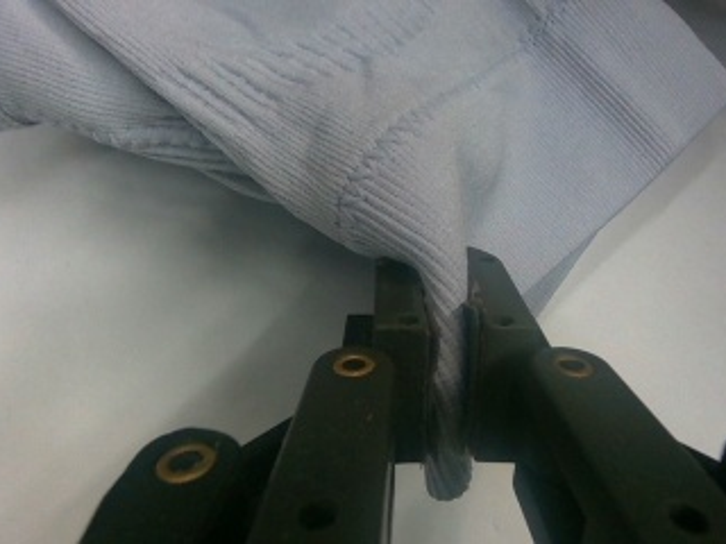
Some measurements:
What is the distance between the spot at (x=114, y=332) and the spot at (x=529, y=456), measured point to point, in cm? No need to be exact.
11 cm.

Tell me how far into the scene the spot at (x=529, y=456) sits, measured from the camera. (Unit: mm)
73 mm.

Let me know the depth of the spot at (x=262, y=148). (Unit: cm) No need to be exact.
10 cm.

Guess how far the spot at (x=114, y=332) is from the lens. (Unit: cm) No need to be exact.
14 cm.

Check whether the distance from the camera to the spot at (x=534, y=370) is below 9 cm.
Yes.

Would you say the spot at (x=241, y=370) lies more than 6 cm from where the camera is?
Yes.

